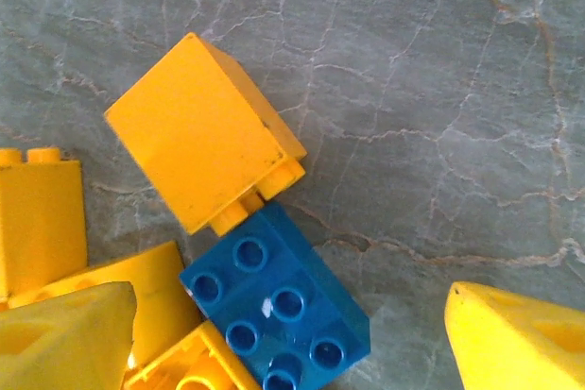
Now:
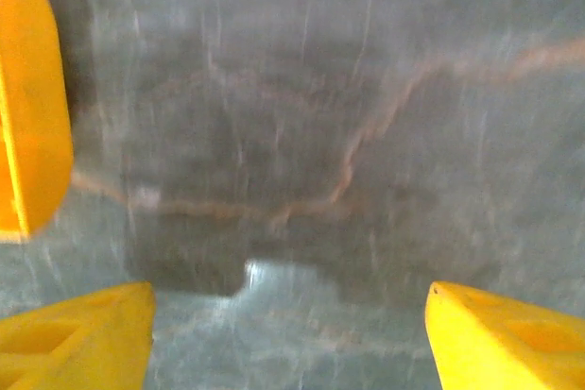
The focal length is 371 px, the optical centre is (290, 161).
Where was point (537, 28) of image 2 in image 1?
out of view
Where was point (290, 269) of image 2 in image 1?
out of view
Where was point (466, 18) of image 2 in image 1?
out of view
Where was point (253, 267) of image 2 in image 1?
out of view
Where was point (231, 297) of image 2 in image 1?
out of view
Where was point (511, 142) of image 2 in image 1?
out of view
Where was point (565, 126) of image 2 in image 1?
out of view
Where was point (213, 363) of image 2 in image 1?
out of view
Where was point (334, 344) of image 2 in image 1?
out of view
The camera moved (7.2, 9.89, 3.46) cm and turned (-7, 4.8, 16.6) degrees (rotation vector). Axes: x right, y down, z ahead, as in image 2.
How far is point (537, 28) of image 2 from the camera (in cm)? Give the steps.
In image 1: out of view, so can't triangulate
Estimated depth ≈ 8.6 cm
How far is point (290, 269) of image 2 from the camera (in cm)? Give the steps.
In image 1: out of view, so can't triangulate
Estimated depth ≈ 10.3 cm
